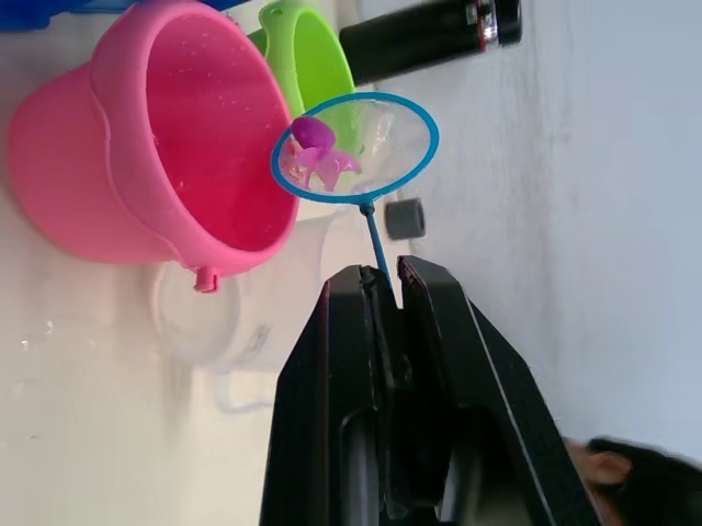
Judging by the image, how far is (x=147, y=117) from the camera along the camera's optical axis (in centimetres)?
14.5

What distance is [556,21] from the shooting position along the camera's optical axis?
0.65m

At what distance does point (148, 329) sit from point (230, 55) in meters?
0.16

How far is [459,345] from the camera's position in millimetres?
63

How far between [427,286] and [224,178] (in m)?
0.18

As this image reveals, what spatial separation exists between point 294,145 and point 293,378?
5.65 inches

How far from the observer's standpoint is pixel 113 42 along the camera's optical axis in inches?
5.71

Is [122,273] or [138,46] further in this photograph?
[122,273]

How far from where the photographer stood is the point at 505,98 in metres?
0.69

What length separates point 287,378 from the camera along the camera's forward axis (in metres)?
0.07

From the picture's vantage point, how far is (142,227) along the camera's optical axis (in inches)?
6.37

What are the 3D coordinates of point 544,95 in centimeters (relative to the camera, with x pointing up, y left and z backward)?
(26.4, -31.0, -68.0)

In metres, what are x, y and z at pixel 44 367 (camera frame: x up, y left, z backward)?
(-0.052, 0.147, -0.203)

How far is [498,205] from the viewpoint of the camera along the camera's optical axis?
742mm

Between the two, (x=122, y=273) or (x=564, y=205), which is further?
(x=564, y=205)

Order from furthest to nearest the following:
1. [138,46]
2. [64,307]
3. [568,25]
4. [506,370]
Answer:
[568,25] → [64,307] → [138,46] → [506,370]

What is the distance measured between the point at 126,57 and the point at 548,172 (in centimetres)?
70.3

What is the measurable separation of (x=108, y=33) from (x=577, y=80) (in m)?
0.70

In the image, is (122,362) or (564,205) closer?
(122,362)

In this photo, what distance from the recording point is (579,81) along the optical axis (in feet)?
2.17

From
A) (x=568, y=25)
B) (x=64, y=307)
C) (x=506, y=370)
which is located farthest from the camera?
(x=568, y=25)

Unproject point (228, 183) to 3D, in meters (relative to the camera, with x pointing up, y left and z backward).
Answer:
(0.041, 0.066, -0.230)

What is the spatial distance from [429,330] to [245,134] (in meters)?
0.19
